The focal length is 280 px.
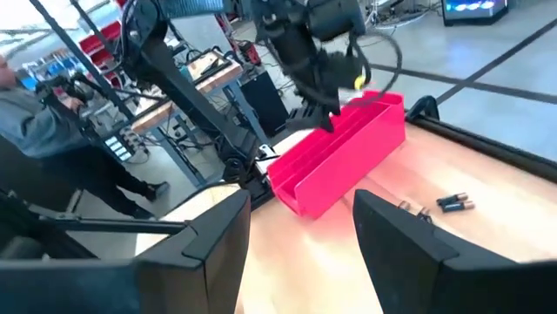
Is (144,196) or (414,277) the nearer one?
(414,277)

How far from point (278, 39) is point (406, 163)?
0.33 meters

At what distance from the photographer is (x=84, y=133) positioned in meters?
1.77

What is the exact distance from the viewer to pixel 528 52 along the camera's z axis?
2.06 meters

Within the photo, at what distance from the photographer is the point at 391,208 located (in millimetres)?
91

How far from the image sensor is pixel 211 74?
1985 mm

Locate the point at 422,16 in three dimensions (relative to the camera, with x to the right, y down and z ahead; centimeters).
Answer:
(182.3, -175.3, 354.1)

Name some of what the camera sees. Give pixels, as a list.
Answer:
- person (36,122)

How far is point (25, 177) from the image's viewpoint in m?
2.84

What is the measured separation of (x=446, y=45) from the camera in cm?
268.2

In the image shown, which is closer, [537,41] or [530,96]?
[530,96]

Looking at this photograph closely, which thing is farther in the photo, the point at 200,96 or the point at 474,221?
the point at 200,96

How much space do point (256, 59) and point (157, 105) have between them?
8.081ft

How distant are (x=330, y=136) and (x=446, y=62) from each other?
243.1 centimetres

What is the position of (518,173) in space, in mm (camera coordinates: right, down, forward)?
(364, 26, 426)

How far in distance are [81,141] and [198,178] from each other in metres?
0.80

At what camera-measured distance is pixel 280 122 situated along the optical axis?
110.70 inches

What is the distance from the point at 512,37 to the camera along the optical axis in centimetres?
229.7
